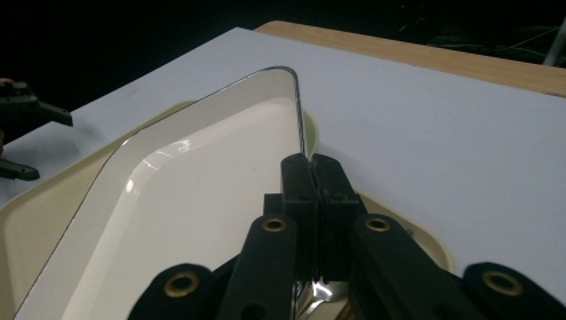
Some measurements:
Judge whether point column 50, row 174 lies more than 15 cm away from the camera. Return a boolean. true
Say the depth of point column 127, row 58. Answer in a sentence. The depth is 72 cm.
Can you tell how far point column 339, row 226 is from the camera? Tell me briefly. Estimated at 8 cm.
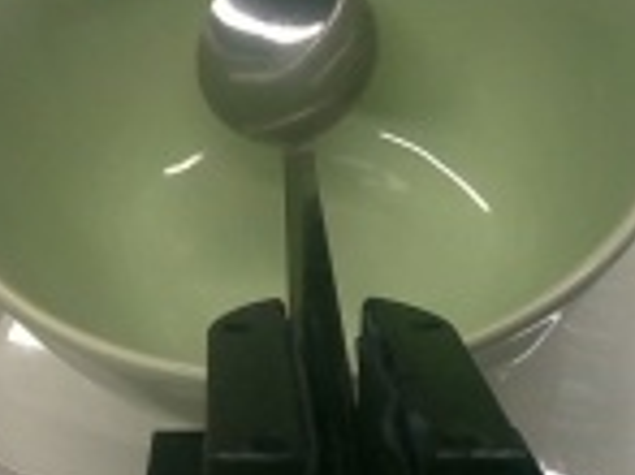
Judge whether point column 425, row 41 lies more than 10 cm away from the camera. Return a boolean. true
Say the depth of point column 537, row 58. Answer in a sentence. The depth is 18 cm.
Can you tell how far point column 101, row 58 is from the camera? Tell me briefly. Estimated at 19 cm.
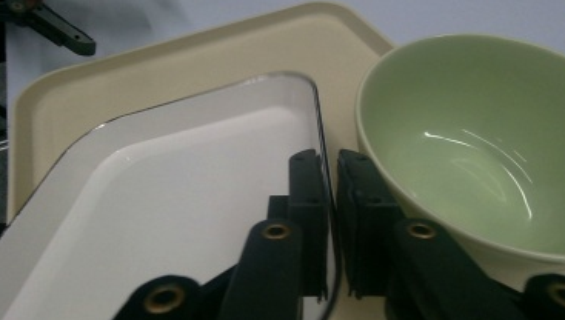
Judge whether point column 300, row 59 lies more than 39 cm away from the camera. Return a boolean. false
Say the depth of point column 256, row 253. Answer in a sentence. The depth is 6 cm.
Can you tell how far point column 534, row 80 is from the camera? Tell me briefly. Estimated at 16 cm.
